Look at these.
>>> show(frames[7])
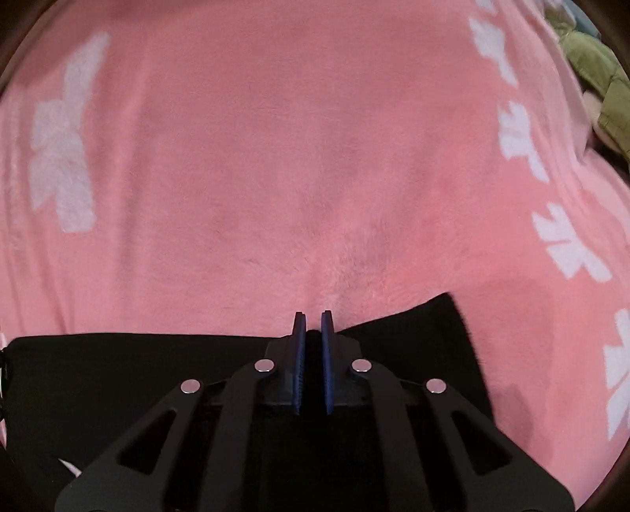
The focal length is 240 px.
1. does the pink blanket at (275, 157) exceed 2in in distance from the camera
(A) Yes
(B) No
A
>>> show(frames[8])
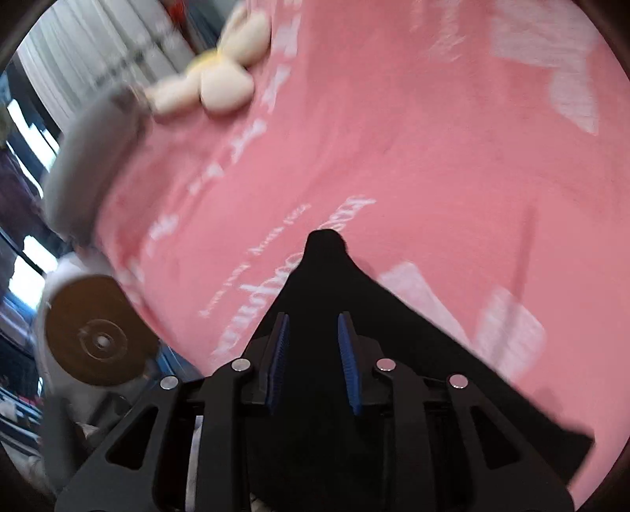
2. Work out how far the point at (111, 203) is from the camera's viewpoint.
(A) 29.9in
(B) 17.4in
B
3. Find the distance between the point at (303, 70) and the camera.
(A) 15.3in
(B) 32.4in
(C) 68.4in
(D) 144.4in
A
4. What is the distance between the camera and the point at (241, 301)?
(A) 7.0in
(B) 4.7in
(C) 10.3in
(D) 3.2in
C
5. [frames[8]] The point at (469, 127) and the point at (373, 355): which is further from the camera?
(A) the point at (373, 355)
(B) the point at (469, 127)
B
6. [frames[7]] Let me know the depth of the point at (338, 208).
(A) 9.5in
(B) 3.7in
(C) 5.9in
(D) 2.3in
C
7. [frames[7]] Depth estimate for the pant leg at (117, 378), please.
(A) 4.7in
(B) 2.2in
A
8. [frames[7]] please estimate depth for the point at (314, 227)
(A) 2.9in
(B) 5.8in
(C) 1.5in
B
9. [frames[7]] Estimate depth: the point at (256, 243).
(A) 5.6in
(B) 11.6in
A
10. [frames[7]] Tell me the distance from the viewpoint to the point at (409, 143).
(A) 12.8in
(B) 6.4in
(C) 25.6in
B
